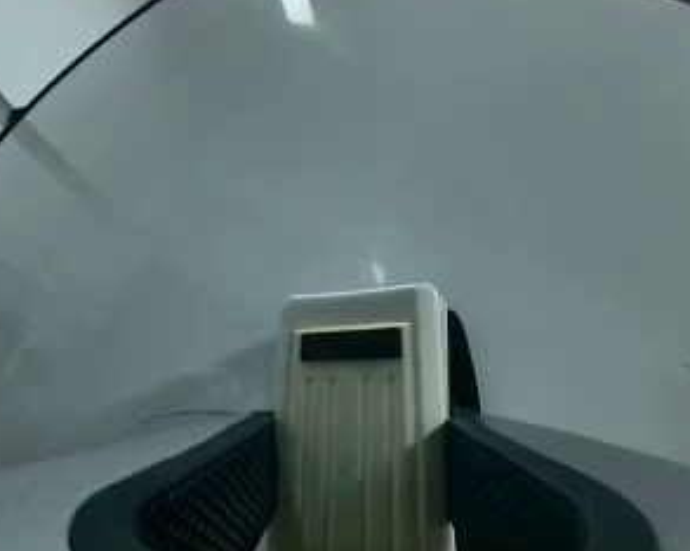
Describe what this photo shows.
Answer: A pale plastic object with rounded corners, raised ridges and a dark rectangle near its top sits between two textured gripper fingers. Behind it is a smooth, greyish surface with a bright reflection near the top. A thin dark line curves across the upper left corner.
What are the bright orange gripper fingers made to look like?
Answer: The gripper fingers aren't orange; they are dark, with a textured pattern.
Find the distance between point column 373, row 323 and the camera. I need it in centimetres.
Answer: ~10.3 cm
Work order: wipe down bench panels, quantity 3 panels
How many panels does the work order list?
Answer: The work order lists 3 panels.
So which is further, point column 215, row 359 or point column 519, row 55?
Answer: point column 519, row 55
how far away is the point at column 361, row 469 from the camera in this shot
I need it in centimetres.
Answer: ~9.4 cm
Note to self: check how much farther point column 246, row 114 is from the camera than point column 578, row 281. I need it in centimetres.
Answer: ~8.6 cm
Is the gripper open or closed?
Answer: Closed on an object
